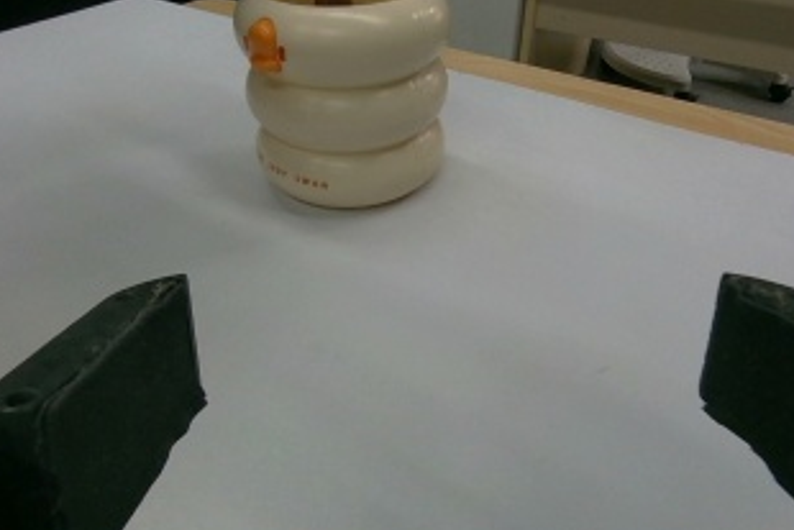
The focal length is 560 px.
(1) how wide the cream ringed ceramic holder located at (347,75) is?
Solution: Probably around 96 millimeters.
